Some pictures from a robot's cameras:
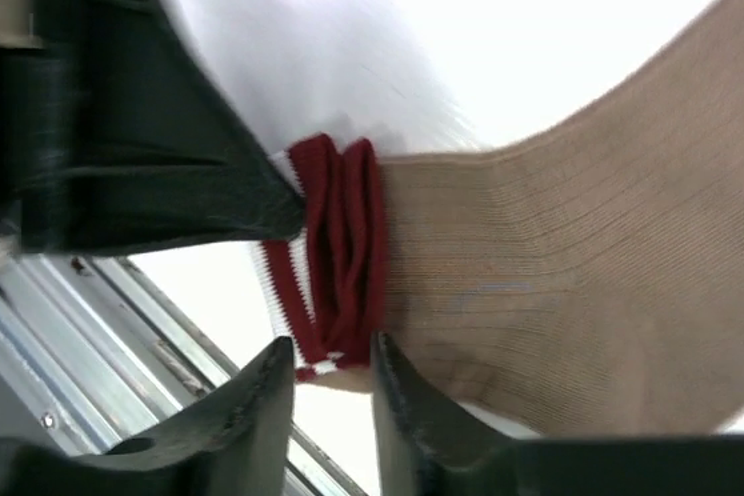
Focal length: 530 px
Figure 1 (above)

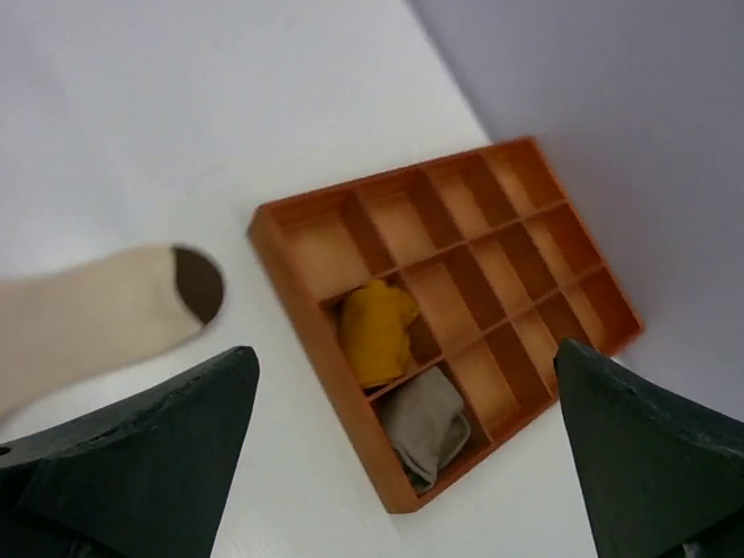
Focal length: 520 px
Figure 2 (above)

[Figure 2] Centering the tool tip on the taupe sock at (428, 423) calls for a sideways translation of 0.4 inches right.
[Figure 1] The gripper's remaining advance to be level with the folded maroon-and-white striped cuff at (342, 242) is 1.6 inches.
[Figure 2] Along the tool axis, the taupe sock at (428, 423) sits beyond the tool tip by 4.0 inches.
